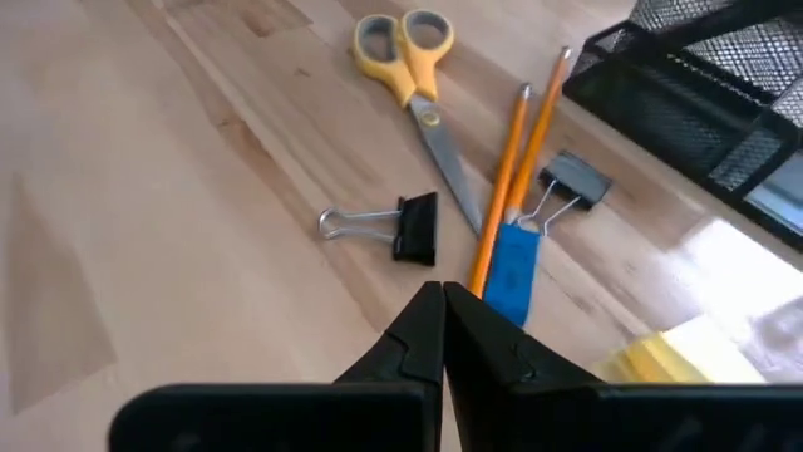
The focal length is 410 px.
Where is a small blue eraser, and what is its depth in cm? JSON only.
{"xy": [515, 258], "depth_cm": 18.4}
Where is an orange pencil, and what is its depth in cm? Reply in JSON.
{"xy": [522, 102], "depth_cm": 25.9}
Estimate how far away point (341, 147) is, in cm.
22.5
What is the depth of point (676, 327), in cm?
17.9
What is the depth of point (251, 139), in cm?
22.2
